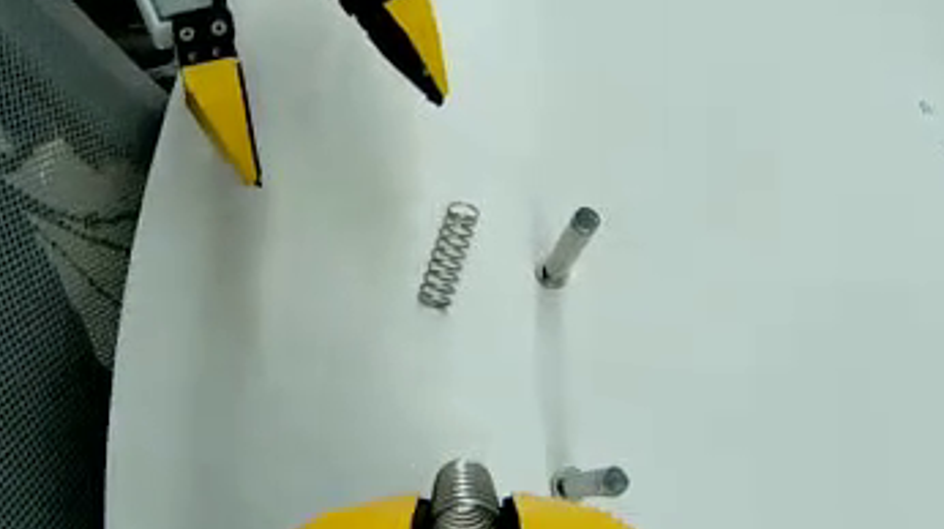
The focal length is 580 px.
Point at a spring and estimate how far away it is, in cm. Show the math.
Location: (462, 219)
Edge pixels: (431, 305), (466, 202)
Span in pixels = √((466 - 431)² + (305 - 202)²) = 109 px
True span ≈ 5.5 cm
Depth = focal length × true span / span in pixels = 580 × 5.5 / 109 = 29.3 cm
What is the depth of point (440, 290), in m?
0.267
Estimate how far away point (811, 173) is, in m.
0.333
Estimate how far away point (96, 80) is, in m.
0.263
